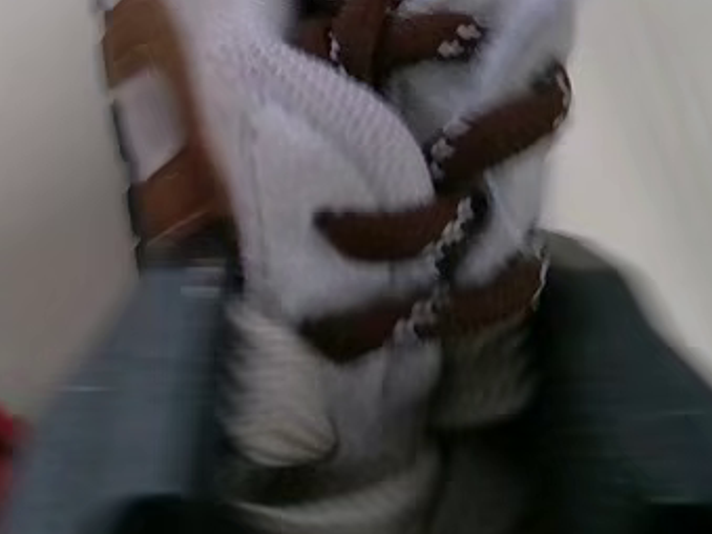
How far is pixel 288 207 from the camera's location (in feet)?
0.230

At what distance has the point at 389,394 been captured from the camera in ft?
0.241

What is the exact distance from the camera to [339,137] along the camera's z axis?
0.070m

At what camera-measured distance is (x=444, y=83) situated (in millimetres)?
76

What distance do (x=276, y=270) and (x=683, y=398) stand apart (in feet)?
0.113

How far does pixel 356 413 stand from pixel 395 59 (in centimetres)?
3.2

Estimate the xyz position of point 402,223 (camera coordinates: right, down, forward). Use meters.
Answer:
(0.004, -0.004, 0.071)

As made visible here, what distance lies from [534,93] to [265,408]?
0.119 feet

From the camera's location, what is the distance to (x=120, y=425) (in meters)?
0.061

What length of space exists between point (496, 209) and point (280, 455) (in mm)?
28

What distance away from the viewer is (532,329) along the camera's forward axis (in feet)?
0.258

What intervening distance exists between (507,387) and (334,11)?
3.9 cm

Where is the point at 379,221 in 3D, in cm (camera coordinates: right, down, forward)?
(0.2, -0.4, 7.1)

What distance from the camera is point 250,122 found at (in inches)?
2.77

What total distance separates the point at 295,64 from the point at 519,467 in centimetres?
4.2

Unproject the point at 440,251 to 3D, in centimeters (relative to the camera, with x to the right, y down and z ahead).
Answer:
(0.7, -0.2, 7.3)

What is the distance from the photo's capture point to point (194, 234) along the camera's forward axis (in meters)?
0.080

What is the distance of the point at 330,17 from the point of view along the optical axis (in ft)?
0.260
